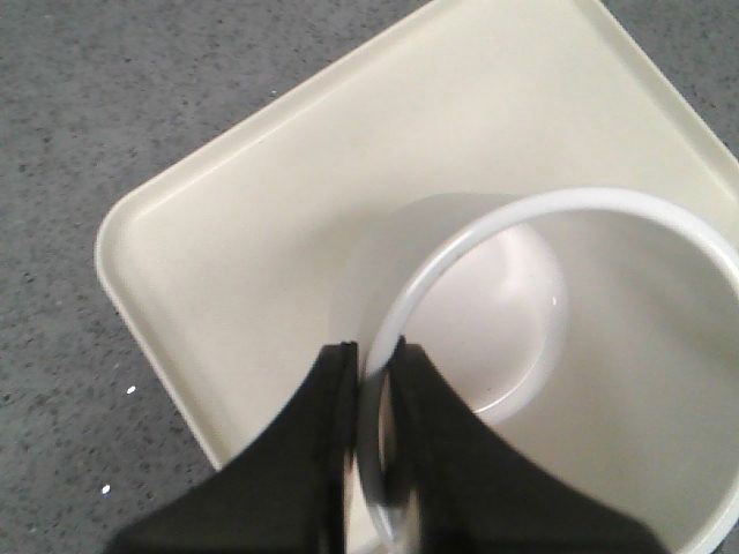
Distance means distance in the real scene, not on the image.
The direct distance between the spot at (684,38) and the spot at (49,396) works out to 0.397 m.
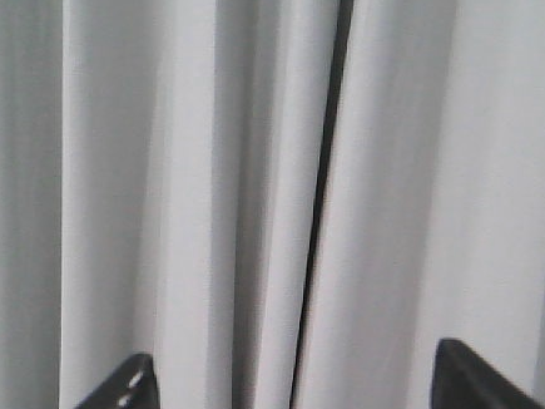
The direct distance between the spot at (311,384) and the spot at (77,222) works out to 0.283 m.
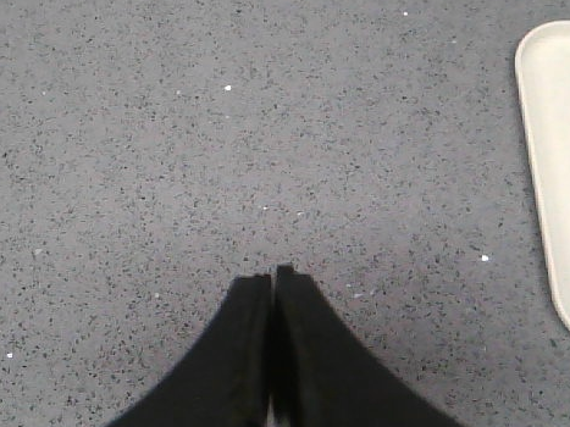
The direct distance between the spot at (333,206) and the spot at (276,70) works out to 0.112 m.
